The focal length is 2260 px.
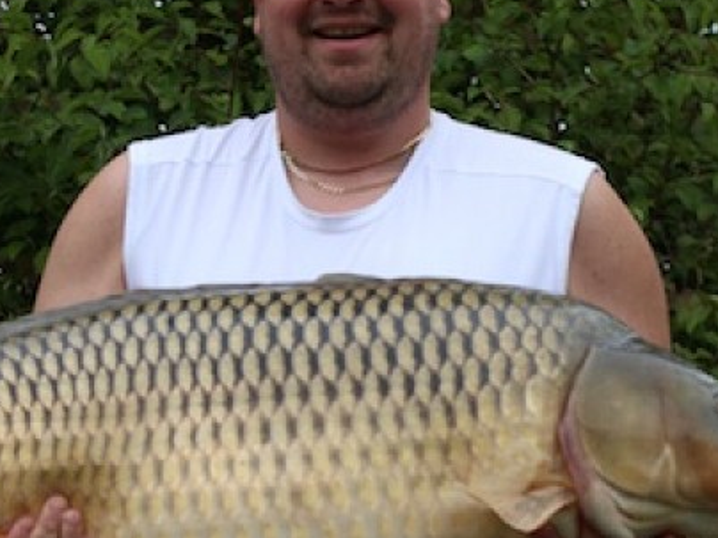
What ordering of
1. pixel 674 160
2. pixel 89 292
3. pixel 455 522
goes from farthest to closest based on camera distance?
pixel 674 160
pixel 89 292
pixel 455 522

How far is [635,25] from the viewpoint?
138 inches

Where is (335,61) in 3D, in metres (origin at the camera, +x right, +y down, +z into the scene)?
(-0.02, -0.19, 2.03)

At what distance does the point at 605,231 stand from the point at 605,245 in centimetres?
1

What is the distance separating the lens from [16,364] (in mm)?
1832

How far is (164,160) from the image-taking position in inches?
81.3

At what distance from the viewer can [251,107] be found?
3572 mm

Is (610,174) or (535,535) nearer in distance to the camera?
(535,535)

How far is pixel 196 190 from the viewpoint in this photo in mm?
2037

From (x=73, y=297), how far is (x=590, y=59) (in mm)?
1640

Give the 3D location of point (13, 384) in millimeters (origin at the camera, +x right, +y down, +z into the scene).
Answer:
(-281, 94, 1826)

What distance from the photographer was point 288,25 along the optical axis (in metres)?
2.05

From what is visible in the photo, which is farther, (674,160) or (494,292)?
(674,160)

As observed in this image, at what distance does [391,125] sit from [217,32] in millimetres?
1646

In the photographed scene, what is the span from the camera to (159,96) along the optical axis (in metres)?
3.51

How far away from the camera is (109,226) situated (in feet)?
6.83

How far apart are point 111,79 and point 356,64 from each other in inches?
60.1

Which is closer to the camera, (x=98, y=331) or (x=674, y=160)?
(x=98, y=331)

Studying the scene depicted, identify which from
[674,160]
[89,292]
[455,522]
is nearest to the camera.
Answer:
[455,522]

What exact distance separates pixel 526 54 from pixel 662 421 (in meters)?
1.89

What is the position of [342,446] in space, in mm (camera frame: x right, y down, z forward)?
(-13, 138, 1760)

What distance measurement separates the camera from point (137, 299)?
6.07ft

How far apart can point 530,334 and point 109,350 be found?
13.3 inches
